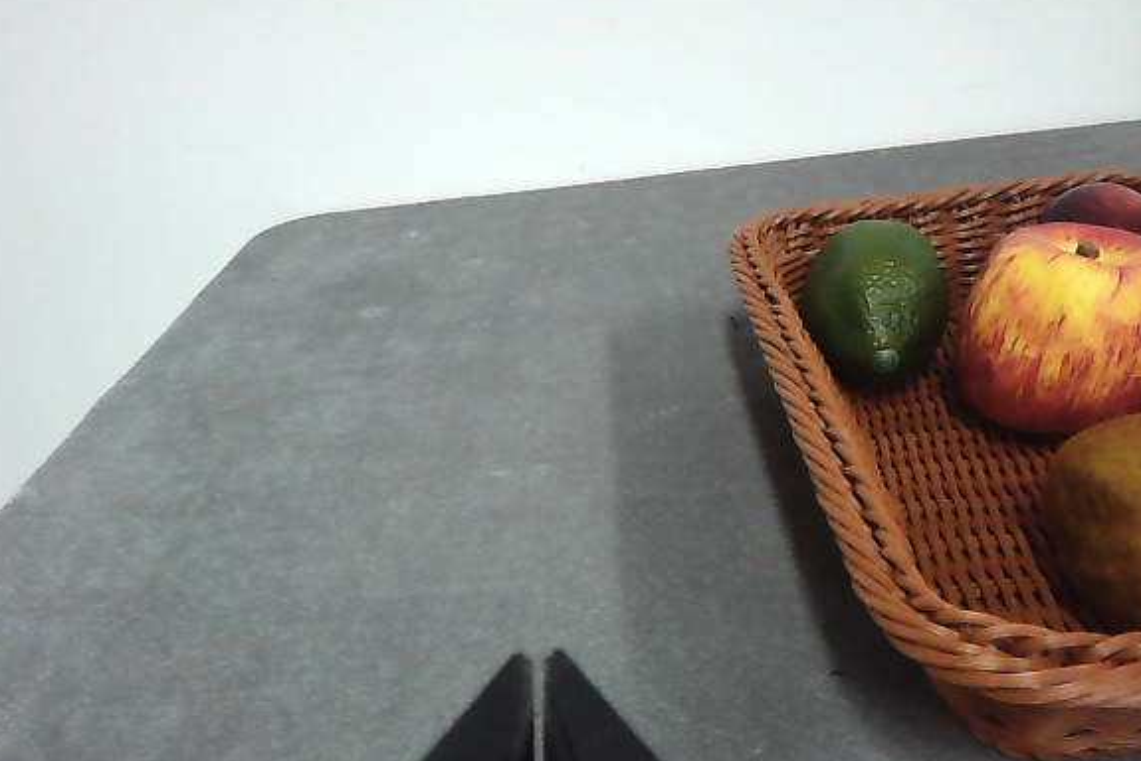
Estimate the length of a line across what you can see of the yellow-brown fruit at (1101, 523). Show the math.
Actual size: about 5.7 cm
Edges: (1101, 423), (1101, 621)
Size in pixels = 621 - 423 = 198 px
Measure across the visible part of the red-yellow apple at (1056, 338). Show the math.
Actual size: about 7.5 cm
Edges: (1056, 222), (1056, 433)
Size in pixels = 433 - 222 = 211 px
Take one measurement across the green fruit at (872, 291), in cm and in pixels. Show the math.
Actual size: about 7.1 cm
Edges: (841, 228), (914, 374)
Size in pixels = sqrt((914 - 841)^2 + (374 - 228)^2) = 163 px
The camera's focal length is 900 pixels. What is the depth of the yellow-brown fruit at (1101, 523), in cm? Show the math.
Depth = focal length * actual size / size in pixels = 900 * 5.7 / 198 = 25.9 cm
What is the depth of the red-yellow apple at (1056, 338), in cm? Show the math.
Depth = focal length * actual size / size in pixels = 900 * 7.5 / 211 = 32.0 cm
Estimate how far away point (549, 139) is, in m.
0.691
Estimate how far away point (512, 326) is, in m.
0.504
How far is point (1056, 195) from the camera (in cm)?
40.2
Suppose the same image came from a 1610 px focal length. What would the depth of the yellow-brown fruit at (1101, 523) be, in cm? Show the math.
Depth = focal length * actual size / size in pixels = 1610 * 5.7 / 198 = 46.3 cm
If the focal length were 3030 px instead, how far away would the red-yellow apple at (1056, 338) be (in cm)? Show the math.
Depth = focal length * actual size / size in pixels = 3030 * 7.5 / 211 = 107.7 cm
